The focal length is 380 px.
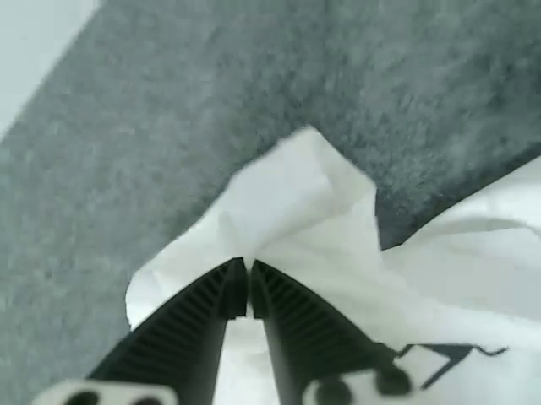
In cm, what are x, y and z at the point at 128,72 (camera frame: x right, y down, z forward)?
(-10.0, -9.4, 27.5)

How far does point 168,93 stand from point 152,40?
1.70 inches

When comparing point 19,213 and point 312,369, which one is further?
point 19,213

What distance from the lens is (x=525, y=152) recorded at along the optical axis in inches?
7.97

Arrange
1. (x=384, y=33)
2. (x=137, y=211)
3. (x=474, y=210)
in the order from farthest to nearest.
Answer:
(x=137, y=211)
(x=384, y=33)
(x=474, y=210)

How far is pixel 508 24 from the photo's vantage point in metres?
0.213

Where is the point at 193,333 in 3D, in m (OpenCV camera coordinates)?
(-0.019, 0.033, 0.096)

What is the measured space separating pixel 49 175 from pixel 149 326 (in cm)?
23.3

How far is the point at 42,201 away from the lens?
0.279 m

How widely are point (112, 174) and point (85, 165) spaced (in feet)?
0.078

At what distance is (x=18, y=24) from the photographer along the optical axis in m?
0.271

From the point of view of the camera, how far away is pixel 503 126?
20.7 cm

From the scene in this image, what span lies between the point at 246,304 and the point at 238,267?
0.012 metres

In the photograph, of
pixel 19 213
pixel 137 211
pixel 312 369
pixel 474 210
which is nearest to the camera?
pixel 312 369

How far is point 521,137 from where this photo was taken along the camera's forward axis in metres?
0.204

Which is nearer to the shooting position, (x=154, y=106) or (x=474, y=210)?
(x=474, y=210)

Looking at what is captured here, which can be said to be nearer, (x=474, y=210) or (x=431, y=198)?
(x=474, y=210)

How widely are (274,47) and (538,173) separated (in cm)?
16.5

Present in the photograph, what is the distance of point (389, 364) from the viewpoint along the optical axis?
8.1 cm

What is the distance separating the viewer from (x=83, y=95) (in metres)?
0.282

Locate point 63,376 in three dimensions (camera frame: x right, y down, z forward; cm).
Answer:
(-13.6, 11.5, 25.4)

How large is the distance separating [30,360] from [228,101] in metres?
0.223

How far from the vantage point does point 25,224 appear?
0.280m
